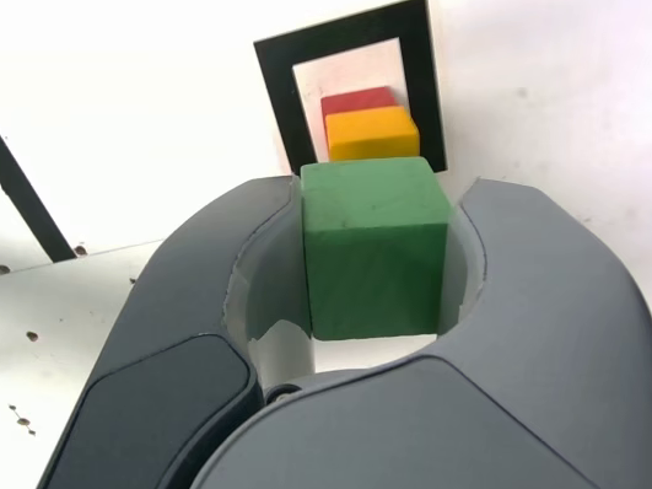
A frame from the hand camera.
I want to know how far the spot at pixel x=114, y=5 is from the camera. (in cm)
24.9 cm, roughly.
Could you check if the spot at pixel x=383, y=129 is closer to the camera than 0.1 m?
No
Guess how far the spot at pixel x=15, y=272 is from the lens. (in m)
Looks like 0.344 m.
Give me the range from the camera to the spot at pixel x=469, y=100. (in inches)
It's 11.3 in away.
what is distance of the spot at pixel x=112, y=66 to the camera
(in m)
Close to 0.267 m.
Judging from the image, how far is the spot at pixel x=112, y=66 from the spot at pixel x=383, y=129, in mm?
That's roughly 165 mm.
